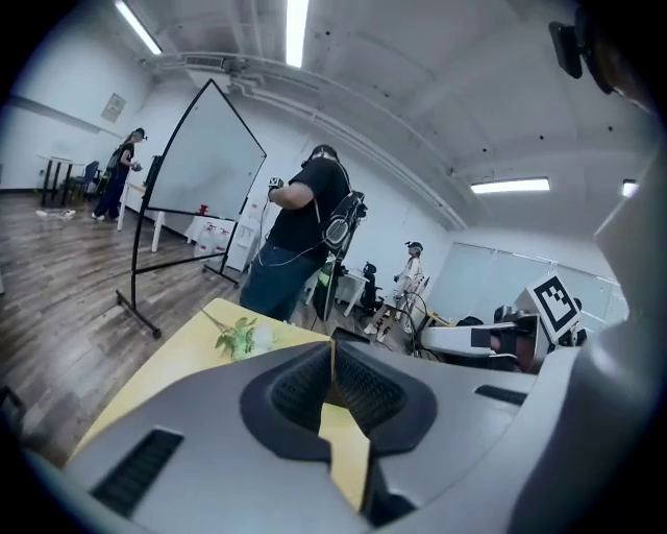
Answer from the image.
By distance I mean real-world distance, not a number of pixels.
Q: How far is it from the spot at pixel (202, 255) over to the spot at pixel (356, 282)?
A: 2.81 m
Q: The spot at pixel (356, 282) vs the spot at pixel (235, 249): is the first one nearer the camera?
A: No
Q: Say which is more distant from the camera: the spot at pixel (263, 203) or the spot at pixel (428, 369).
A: The spot at pixel (263, 203)
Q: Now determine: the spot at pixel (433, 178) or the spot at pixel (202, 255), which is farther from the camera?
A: The spot at pixel (433, 178)
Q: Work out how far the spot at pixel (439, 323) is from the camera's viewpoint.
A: 2.28 m
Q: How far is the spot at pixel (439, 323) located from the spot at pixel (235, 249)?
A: 3.73 m
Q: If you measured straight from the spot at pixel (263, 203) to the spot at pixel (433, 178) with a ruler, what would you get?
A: 3.69 m
